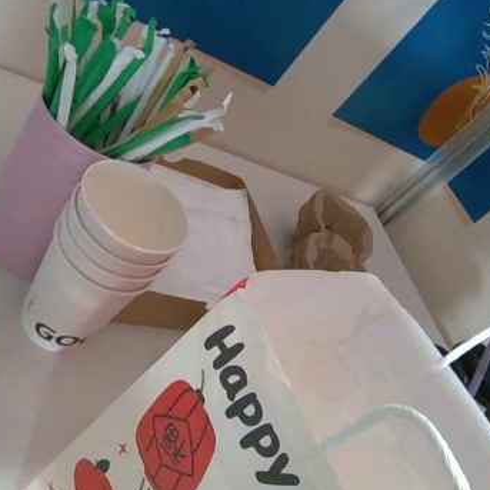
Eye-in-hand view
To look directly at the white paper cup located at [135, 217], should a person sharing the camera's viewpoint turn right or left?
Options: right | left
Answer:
left
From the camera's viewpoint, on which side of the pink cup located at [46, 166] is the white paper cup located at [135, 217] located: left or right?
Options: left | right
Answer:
right
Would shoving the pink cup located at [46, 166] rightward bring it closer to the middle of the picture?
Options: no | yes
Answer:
yes
